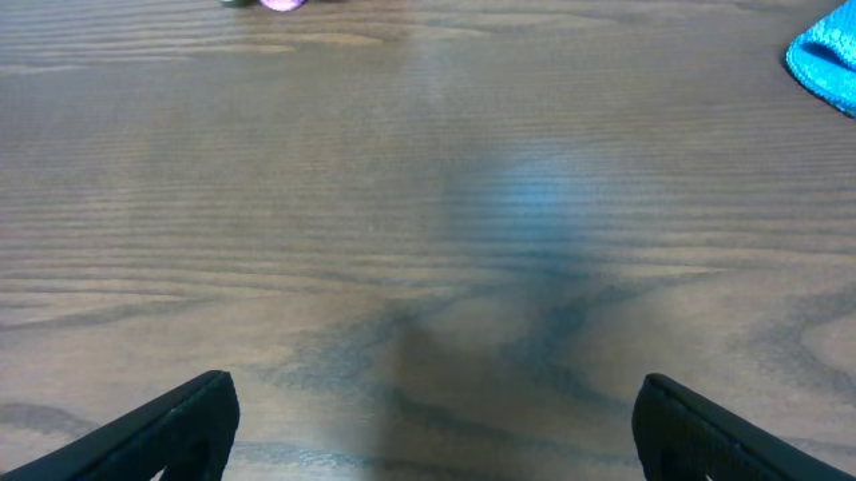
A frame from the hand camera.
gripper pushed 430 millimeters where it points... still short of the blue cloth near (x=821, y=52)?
No

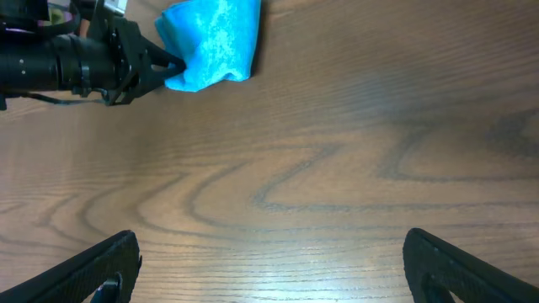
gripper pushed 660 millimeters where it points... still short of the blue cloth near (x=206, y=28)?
No

